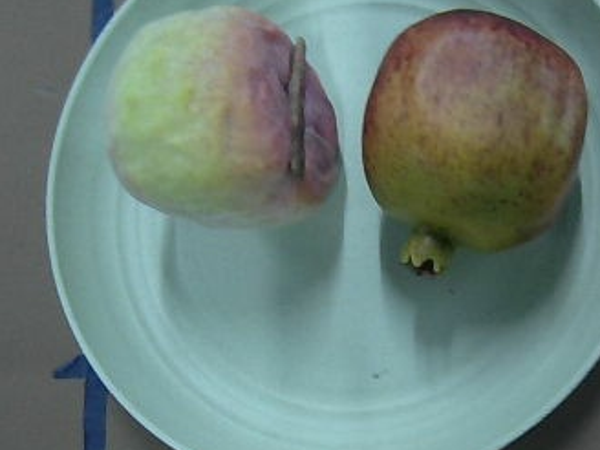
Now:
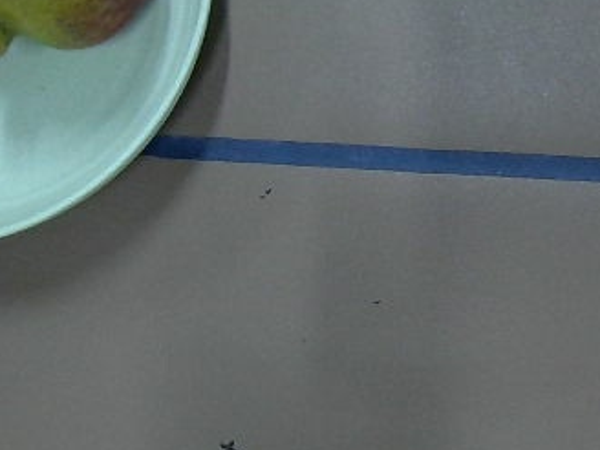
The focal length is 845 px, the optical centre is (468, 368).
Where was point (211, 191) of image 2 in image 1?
out of view
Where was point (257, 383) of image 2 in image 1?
out of view
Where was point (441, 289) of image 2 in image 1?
out of view
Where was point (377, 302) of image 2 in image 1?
out of view
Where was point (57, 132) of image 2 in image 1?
[474, 337]
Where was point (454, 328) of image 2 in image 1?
out of view
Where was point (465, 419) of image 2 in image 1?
out of view
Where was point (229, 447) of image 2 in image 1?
out of view
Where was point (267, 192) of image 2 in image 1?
out of view
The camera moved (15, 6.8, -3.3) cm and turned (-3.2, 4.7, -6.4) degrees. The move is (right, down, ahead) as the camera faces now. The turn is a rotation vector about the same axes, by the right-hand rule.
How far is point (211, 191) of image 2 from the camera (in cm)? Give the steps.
Match in image 1: out of view, so can't triangulate
Depth by eye ≈ 35.6 cm
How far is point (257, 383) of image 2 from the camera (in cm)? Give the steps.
Match in image 1: out of view, so can't triangulate
Depth by eye ≈ 35.2 cm
